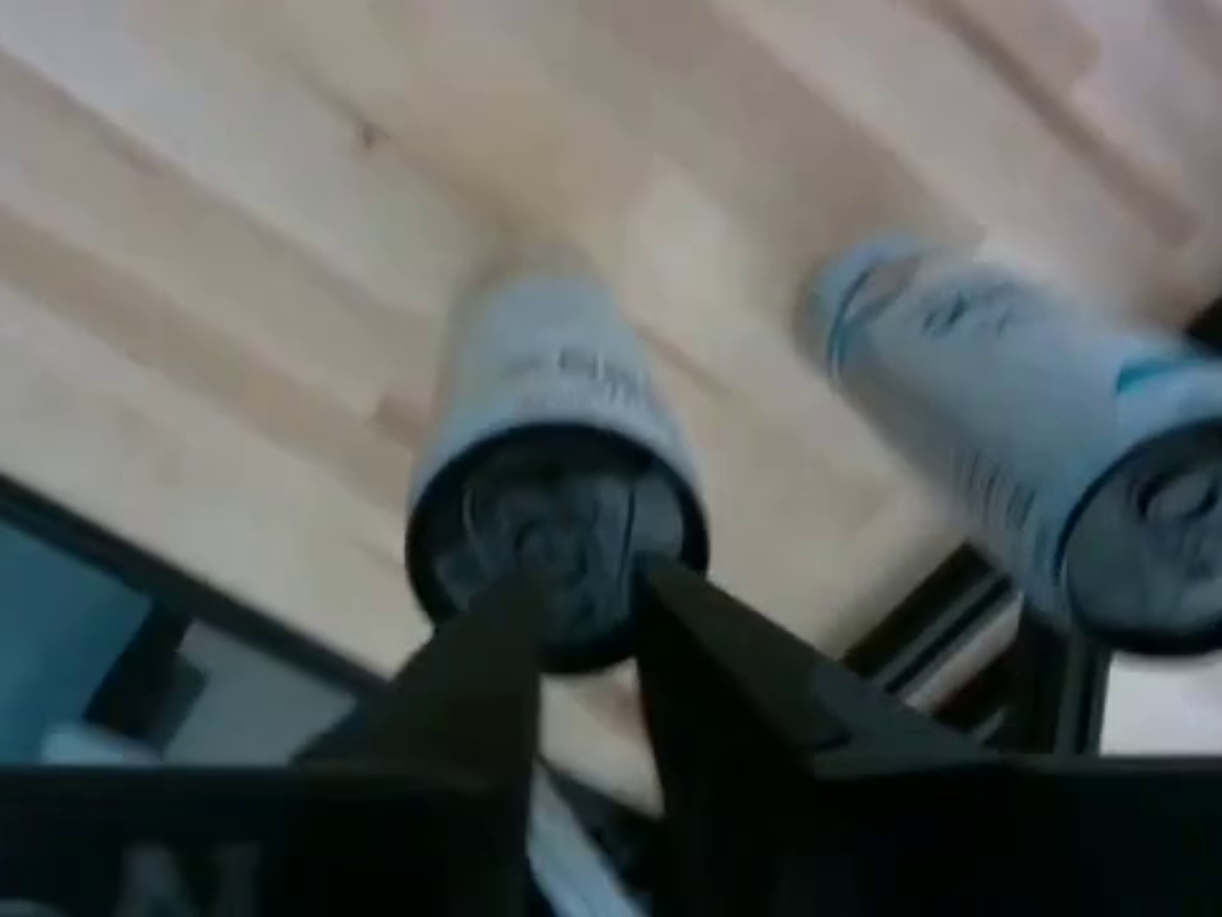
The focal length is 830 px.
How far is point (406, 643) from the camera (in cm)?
35.2
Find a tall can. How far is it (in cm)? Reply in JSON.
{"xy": [1126, 457], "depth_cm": 14.3}
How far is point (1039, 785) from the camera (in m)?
0.035
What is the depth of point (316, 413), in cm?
30.7
